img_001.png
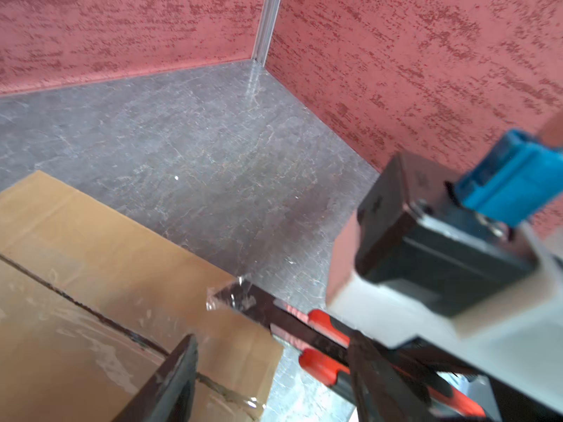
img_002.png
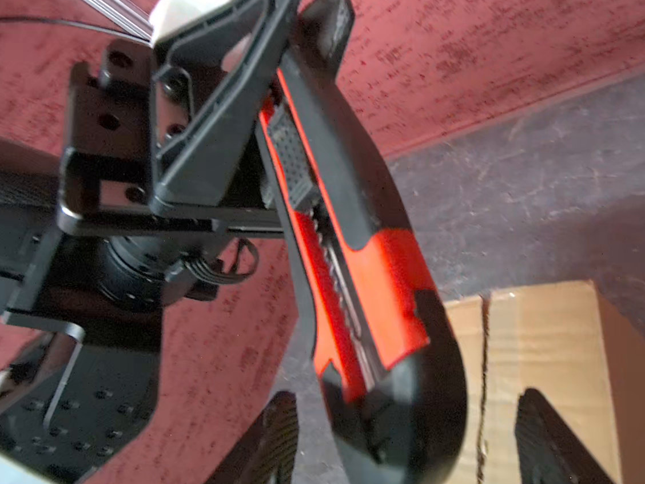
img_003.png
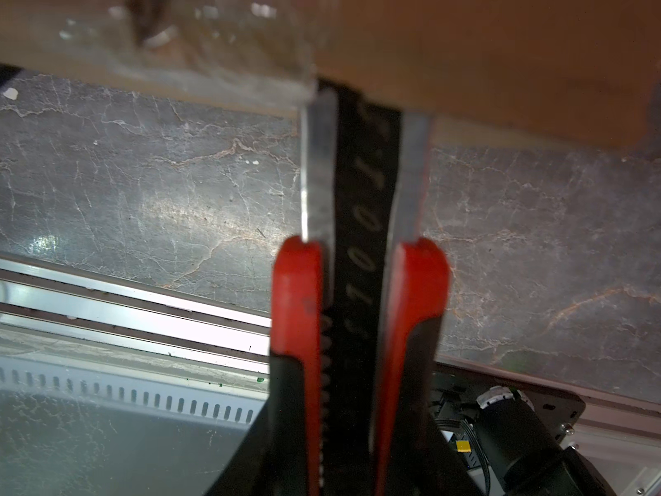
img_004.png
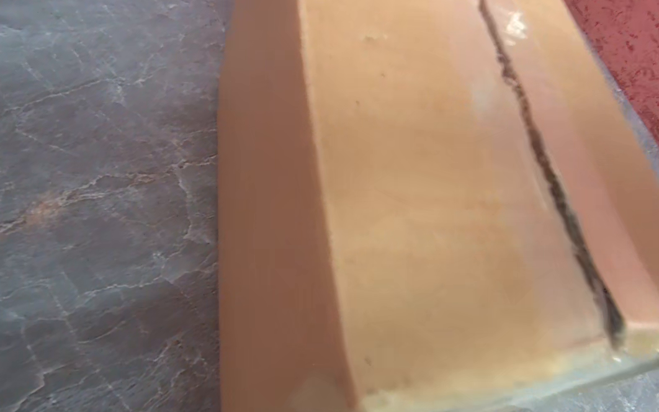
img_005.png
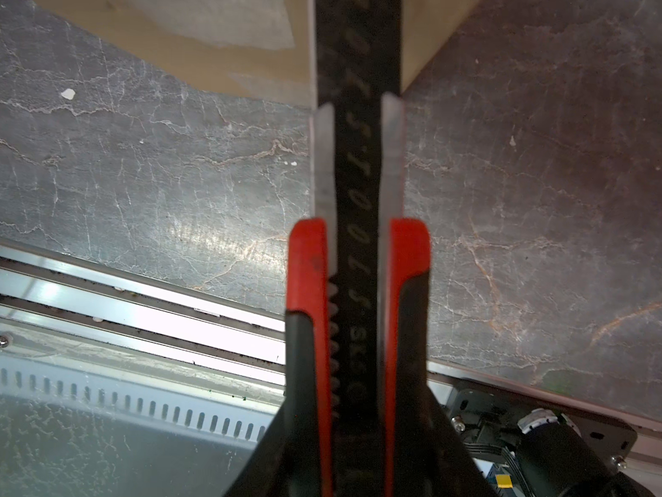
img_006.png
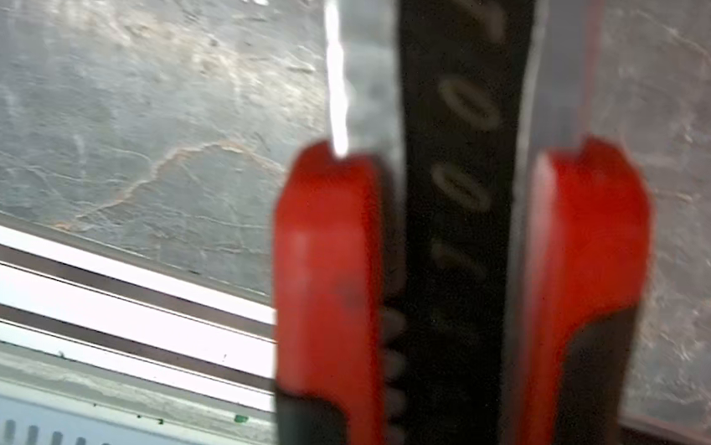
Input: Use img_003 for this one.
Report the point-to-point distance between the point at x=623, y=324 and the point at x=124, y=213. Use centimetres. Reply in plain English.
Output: 47.0 cm
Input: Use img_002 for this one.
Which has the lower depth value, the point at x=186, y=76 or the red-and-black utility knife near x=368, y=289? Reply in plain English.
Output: The closer one is the red-and-black utility knife near x=368, y=289.
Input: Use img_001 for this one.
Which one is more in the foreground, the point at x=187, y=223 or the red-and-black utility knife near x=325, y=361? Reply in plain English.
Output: It's the red-and-black utility knife near x=325, y=361.
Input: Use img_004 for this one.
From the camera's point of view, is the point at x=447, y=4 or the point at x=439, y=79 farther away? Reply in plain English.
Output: The point at x=447, y=4 is farther.
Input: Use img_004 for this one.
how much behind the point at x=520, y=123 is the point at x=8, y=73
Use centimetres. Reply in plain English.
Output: The point at x=8, y=73 sits 13.9 cm further back.
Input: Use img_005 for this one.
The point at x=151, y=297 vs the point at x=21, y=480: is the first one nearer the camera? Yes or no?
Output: yes
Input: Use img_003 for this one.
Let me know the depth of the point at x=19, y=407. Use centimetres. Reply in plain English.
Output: The camera is 27.2 cm from the point at x=19, y=407.
